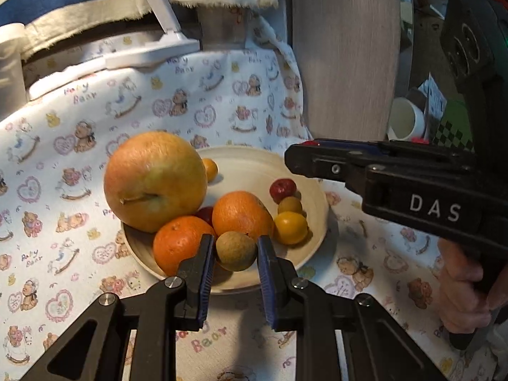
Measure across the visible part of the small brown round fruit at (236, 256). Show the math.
Real span: about 2.1 cm
Edges: (236, 231), (236, 271)
Apparent span = 271 - 231 = 40 px
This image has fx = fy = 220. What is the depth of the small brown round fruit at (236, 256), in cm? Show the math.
Depth = focal length * real span / apparent span = 220 * 2.1 / 40 = 11.6 cm
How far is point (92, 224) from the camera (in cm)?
21.1
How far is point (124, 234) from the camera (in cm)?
16.4
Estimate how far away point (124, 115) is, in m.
0.230
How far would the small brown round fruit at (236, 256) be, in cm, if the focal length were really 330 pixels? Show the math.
Depth = focal length * real span / apparent span = 330 * 2.1 / 40 = 17.3 cm
